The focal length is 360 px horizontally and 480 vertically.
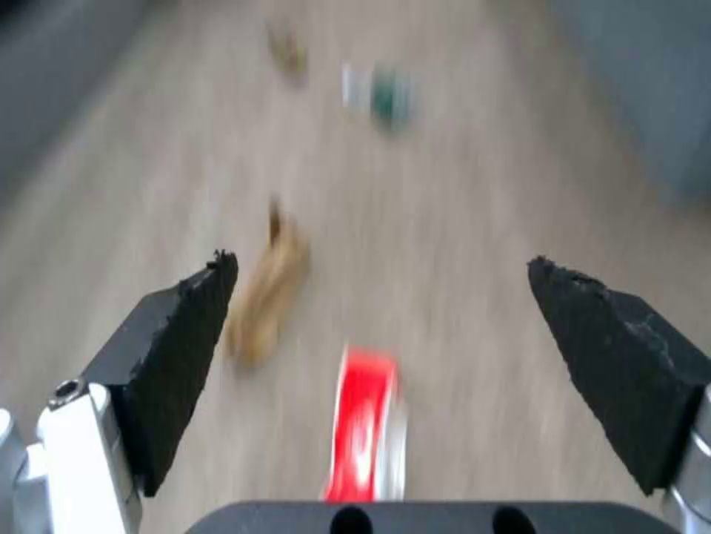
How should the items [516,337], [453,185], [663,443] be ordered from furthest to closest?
[453,185] → [516,337] → [663,443]

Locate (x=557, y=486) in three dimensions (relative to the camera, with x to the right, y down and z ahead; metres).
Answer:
(0.192, 0.156, 0.339)

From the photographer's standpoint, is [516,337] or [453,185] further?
[453,185]

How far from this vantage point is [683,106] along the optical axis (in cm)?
44.9

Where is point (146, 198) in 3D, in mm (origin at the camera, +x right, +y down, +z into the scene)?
(-375, -95, 640)

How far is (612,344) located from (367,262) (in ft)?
1.35

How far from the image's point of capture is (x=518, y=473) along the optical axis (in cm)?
35.0

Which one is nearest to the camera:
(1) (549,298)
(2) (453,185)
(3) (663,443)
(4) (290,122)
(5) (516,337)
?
(3) (663,443)

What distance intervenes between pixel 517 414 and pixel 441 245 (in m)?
0.18

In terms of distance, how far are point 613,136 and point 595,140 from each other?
2.5cm

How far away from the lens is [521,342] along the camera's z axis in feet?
1.34

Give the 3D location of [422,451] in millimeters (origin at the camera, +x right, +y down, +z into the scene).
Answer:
(70, 143, 375)

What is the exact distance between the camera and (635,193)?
0.47 meters

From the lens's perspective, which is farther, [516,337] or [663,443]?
[516,337]

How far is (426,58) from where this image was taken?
687mm

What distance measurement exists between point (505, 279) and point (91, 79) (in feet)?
3.36

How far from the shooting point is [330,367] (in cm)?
43.5

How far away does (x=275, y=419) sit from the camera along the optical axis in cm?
41.8

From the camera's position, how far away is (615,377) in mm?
88

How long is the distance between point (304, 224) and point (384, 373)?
0.796 feet

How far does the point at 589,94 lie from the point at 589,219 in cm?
19.9

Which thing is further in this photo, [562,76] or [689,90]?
[562,76]

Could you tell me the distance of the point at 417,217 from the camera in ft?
1.69
